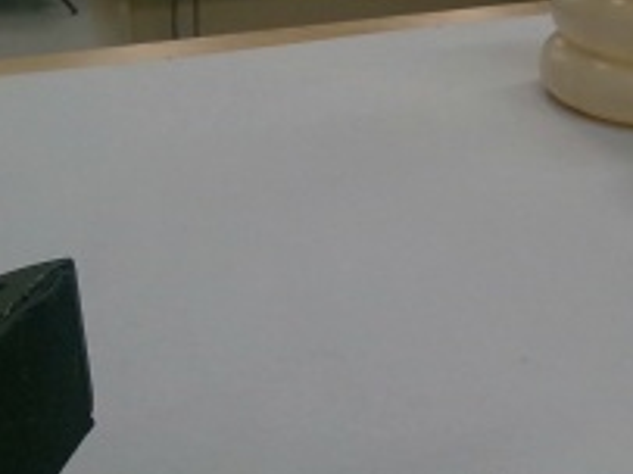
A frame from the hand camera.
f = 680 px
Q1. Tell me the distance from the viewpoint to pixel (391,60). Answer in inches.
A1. 17.2

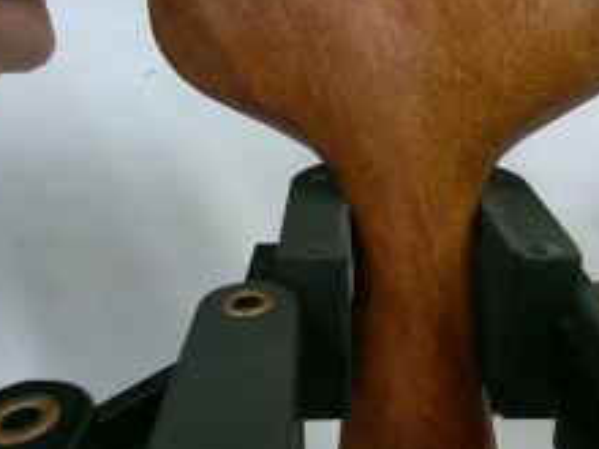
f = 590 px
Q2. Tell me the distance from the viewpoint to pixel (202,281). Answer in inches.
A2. 9.3

